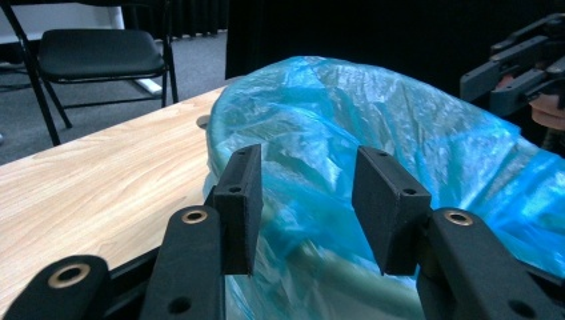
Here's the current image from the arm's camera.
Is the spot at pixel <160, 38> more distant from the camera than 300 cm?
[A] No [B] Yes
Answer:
[A] No
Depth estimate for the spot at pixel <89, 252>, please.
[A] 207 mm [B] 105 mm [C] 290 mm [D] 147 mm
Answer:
[C] 290 mm
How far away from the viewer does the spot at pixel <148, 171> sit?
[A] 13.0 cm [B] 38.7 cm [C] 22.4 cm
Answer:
[B] 38.7 cm
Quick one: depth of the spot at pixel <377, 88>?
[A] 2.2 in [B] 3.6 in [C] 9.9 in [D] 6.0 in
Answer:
[C] 9.9 in
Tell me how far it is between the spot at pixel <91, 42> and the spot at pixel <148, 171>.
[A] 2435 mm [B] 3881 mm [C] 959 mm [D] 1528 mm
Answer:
[C] 959 mm
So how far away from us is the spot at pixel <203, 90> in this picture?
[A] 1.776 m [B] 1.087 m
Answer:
[A] 1.776 m
